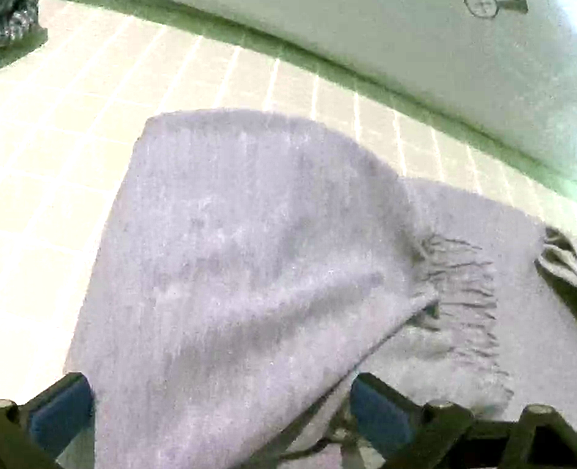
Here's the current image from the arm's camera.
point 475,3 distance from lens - 12.1 inches
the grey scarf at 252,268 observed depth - 7.6 inches
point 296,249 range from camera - 8.4 inches
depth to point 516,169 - 16.3 inches
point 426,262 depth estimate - 10.1 inches
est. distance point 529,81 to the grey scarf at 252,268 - 12.7 inches
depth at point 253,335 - 6.8 inches
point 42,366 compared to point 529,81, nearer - point 42,366
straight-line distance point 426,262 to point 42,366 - 8.4 inches
